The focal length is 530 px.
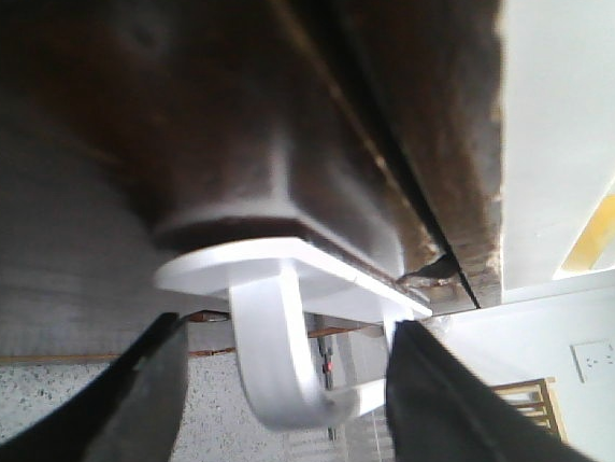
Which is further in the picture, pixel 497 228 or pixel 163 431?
pixel 497 228

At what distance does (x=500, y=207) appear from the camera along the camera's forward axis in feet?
0.346

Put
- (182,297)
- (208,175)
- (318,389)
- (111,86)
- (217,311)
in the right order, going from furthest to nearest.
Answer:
1. (217,311)
2. (182,297)
3. (318,389)
4. (208,175)
5. (111,86)

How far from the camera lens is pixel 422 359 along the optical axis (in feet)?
0.317

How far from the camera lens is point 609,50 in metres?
0.064

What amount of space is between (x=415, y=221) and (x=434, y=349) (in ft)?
0.081

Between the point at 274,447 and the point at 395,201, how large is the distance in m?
0.458

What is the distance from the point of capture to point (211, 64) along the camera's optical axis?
46mm

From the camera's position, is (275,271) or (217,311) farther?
(217,311)

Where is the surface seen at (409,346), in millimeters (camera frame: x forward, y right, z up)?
(103, 19, -22)

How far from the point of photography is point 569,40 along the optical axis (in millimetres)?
60

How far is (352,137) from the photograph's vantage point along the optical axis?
64 mm

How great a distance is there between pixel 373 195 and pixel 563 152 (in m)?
0.039

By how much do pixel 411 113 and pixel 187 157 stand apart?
0.087 feet

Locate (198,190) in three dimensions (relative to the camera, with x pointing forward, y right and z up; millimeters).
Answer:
(71, -15, 6)

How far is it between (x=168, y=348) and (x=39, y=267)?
2.7 cm

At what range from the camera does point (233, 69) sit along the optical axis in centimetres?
4.7

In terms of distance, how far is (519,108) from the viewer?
7.5 centimetres

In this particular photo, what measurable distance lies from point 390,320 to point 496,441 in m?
0.177

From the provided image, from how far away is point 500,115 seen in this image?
2.60 inches

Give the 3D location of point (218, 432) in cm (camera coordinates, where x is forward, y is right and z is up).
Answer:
(40.9, -6.7, -15.1)

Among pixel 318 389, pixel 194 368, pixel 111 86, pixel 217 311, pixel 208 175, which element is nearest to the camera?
pixel 111 86

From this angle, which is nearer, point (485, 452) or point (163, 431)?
point (485, 452)
